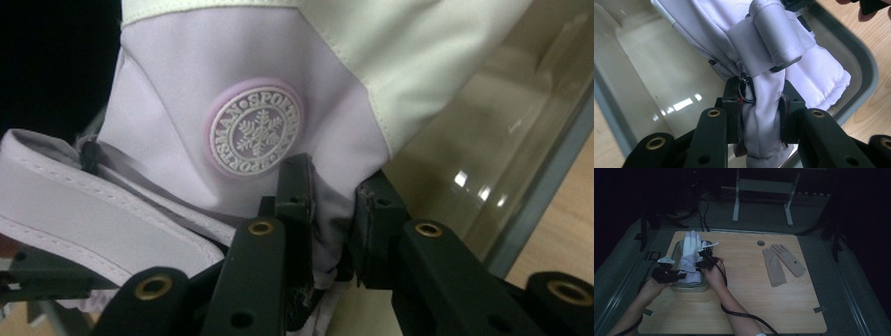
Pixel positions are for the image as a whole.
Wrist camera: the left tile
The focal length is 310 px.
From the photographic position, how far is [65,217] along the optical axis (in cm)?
10.1

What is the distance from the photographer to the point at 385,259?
3.12 inches

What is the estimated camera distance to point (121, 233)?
0.352 feet

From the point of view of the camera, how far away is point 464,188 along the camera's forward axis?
16.7cm

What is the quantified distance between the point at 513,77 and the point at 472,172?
0.066 meters

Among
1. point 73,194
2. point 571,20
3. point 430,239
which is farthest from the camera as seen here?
point 571,20

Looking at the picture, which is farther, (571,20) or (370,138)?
(571,20)

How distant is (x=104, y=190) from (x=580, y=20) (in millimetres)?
217

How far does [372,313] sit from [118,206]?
5.24 inches

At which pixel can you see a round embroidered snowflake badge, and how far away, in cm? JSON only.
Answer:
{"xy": [255, 130], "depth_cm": 8.2}

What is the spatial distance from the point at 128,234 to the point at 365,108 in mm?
92

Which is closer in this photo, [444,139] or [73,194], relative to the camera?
[73,194]

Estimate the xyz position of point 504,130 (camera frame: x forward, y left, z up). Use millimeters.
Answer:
(171, -119, 21)

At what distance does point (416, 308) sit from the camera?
0.217ft

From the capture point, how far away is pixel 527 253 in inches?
5.86

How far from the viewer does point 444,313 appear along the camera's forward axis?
0.166ft

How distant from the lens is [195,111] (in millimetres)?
75

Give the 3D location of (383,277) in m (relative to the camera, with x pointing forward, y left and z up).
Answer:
(0.081, -0.023, -0.029)
